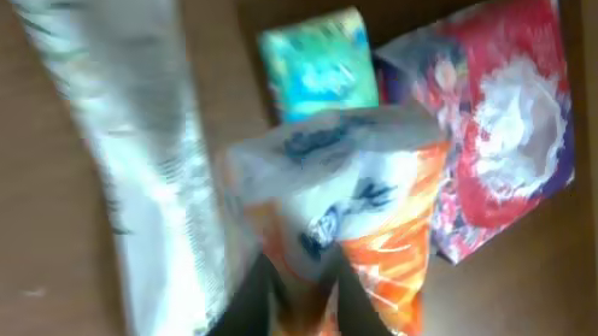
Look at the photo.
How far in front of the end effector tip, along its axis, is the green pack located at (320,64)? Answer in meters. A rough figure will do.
About 0.12 m.
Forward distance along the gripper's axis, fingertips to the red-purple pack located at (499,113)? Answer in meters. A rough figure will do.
About 0.11 m.
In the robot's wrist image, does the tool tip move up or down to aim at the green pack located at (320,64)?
Up.
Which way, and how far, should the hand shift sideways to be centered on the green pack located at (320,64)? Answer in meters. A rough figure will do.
Right 0.01 m.
